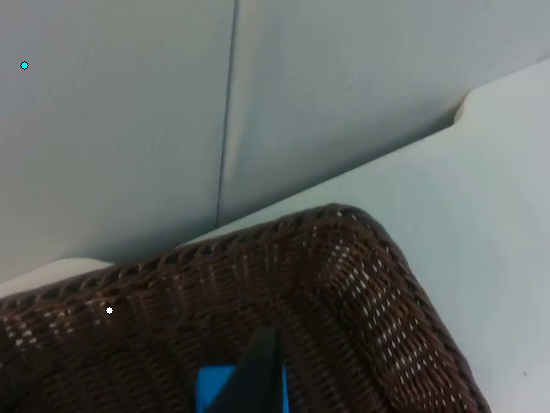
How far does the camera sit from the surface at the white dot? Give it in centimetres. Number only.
33.2
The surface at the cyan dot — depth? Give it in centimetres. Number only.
24.6
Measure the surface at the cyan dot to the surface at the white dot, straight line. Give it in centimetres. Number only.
15.5
